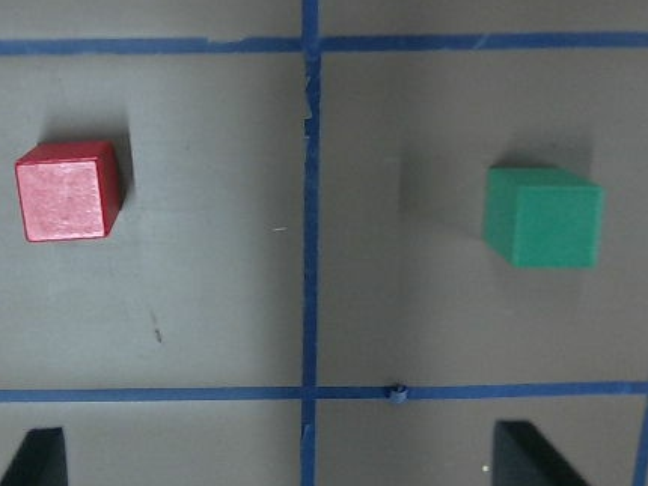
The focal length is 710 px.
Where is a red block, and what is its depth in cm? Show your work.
Position in the image: (70, 190)
Edge pixels: (18, 194), (119, 187)
Span in pixels = √((119 - 18)² + (194 - 187)²) = 101 px
True span ≈ 6.3 cm
Distance = focal length · true span / span in pixels = 710 · 6.3 / 101 = 44.3 cm
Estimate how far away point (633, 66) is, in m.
0.43
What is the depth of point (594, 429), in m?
0.50
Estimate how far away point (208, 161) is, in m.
0.45
